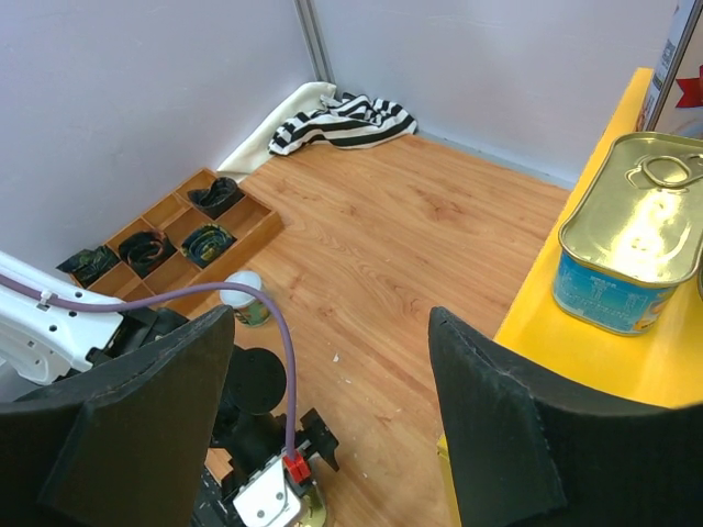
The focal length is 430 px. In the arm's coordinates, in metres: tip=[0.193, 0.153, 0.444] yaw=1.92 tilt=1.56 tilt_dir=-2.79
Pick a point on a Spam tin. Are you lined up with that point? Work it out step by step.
Spam tin: pixel (631, 240)
Spot straight below the gripper: (423, 519)
Error right in the picture ≈ 0.128 m
Error up in the picture ≈ 0.048 m
Picture right, in the arm's axes = (cos(yaw), sin(yaw)) = (cos(1.92), sin(1.92)) = (-0.342, 0.940)
Picture up, in the arm's axes = (-sin(yaw), cos(yaw)) = (-0.940, -0.342)
Move = error right × picture right + error up × picture up = 0.128 × (-0.342, 0.940) + 0.048 × (-0.940, -0.342) = (-0.089, 0.104) m
Target = tip + move = (0.193, 0.153) + (-0.089, 0.104) = (0.104, 0.257) m
Length of the move = √((-0.089)² + 0.104²) = 0.137 m
Lined up (within 0.02 m)? 0.137 ≥ 0.02, so no
